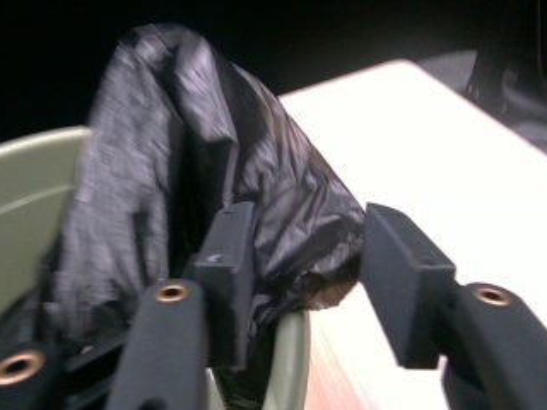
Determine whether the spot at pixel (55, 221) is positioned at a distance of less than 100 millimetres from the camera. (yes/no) No.
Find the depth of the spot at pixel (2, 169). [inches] About 7.6 inches.
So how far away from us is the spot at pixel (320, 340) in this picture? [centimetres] About 30.2 centimetres.
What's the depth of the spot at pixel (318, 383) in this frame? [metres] About 0.280 metres.
